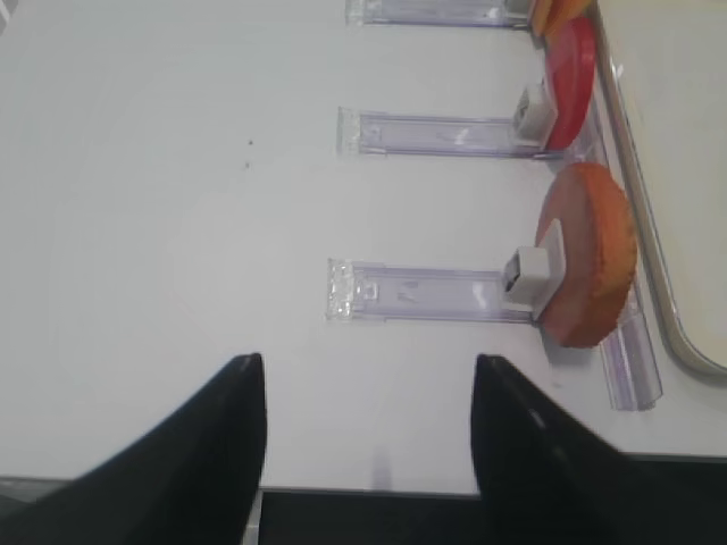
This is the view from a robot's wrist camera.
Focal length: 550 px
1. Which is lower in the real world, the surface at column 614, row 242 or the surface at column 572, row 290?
surface at column 572, row 290
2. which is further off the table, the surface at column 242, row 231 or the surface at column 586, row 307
surface at column 586, row 307
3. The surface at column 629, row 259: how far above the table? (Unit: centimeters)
9.3
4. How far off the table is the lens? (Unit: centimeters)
30.8
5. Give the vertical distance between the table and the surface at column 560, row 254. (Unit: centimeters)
5.7
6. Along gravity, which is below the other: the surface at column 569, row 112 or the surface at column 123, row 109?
surface at column 123, row 109
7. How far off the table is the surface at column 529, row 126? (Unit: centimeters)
2.4
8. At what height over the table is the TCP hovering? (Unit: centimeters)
18.9
